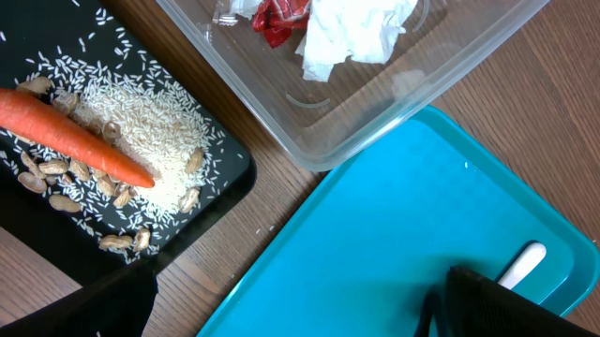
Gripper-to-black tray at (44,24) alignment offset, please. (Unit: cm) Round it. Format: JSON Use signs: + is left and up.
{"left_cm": 20, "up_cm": 7}

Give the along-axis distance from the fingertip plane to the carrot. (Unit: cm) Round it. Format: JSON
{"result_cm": 15}

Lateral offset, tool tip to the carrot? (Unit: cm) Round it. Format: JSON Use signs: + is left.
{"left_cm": 20}

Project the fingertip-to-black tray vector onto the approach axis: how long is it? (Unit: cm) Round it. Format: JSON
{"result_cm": 19}

